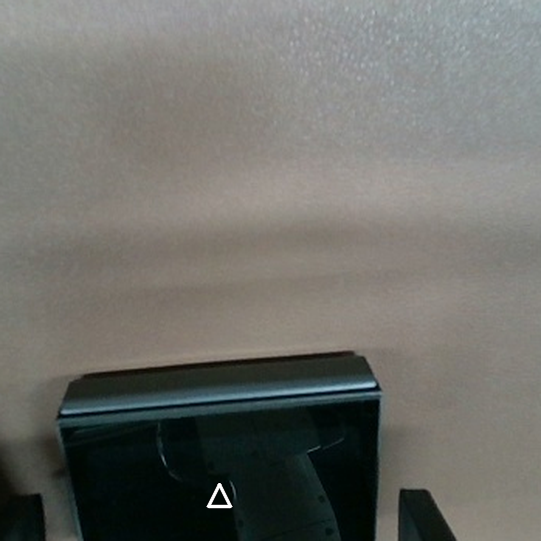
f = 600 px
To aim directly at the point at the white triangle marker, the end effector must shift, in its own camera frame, up.
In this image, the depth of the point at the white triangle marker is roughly 0.14 meters.
